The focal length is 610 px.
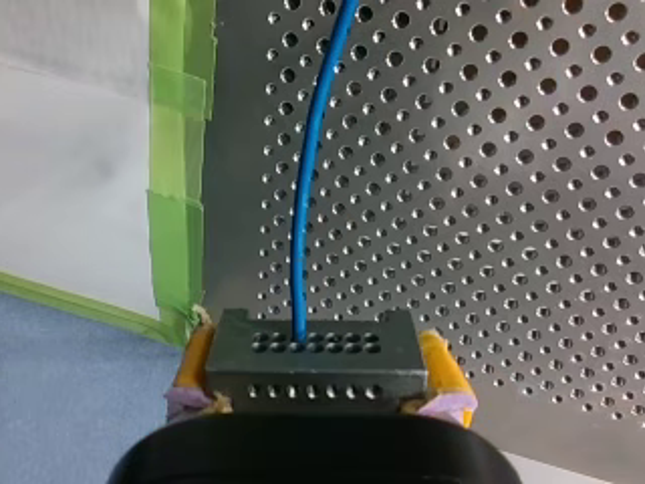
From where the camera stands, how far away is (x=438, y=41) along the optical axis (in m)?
0.32

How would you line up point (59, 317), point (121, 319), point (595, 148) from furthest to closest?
point (59, 317) > point (121, 319) > point (595, 148)

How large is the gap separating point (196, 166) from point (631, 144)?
0.26 metres

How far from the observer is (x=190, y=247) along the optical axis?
0.45 m

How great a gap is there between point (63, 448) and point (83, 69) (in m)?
0.42

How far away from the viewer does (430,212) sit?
377mm

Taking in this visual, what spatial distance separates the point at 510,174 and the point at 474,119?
0.126 feet

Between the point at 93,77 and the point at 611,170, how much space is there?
0.32 meters

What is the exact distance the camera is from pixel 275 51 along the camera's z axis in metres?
0.35

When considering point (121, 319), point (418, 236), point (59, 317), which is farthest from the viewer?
point (59, 317)

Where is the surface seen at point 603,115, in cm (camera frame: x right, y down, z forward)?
(14.7, -6.6, 32.4)

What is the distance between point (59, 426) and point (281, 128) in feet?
1.45

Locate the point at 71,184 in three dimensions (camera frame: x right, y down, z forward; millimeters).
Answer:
(-189, -43, 455)

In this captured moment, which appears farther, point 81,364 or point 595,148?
point 81,364

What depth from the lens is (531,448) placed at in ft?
1.50

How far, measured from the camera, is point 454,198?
1.205 feet

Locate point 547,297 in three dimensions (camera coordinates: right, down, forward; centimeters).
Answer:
(14.1, 3.5, 38.5)

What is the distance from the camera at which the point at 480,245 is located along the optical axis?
379mm

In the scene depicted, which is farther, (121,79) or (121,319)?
(121,319)

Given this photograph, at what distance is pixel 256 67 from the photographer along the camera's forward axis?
0.36 m

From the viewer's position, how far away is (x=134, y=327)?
52.8 cm

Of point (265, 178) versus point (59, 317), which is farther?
point (59, 317)

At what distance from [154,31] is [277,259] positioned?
16.7 centimetres
